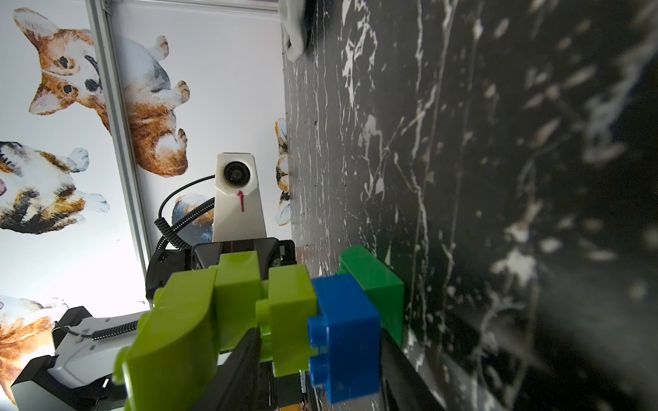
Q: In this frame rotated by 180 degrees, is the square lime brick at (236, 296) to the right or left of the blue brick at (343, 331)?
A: Right
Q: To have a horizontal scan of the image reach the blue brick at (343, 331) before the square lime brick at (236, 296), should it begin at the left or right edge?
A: Right
